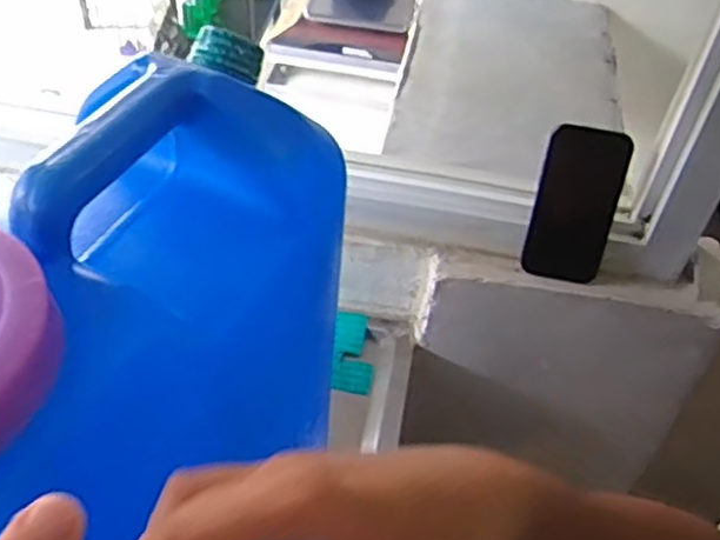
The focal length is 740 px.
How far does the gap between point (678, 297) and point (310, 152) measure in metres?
0.44

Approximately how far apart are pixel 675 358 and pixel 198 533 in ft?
2.06

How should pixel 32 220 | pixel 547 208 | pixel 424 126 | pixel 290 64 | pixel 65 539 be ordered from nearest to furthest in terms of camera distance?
pixel 65 539
pixel 32 220
pixel 547 208
pixel 424 126
pixel 290 64

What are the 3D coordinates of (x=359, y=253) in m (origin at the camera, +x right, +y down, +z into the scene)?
(0.000, -0.017, 0.742)

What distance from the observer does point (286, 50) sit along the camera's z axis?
153.6 centimetres

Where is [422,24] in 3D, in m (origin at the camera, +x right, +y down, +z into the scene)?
(0.102, -0.398, 1.196)

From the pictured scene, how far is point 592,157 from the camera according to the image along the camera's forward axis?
65.2cm

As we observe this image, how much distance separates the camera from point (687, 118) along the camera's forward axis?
2.029 feet

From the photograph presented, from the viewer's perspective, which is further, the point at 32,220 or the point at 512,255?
the point at 512,255

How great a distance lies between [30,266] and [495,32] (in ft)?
3.56

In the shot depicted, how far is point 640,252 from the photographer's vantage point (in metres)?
0.69

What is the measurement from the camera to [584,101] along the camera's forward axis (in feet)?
3.62

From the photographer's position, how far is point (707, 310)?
0.69m

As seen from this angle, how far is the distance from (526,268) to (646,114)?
43.4cm

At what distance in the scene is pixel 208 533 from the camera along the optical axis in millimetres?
202

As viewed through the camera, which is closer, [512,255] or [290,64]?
[512,255]

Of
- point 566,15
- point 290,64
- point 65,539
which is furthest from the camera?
point 290,64

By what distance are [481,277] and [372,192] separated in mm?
136

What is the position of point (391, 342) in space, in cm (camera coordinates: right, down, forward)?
(3.3, 7.7, 77.7)

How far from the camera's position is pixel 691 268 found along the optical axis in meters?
0.69

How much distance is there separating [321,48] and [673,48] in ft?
2.23

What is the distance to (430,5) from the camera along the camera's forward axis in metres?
1.23

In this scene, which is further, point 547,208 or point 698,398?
point 698,398
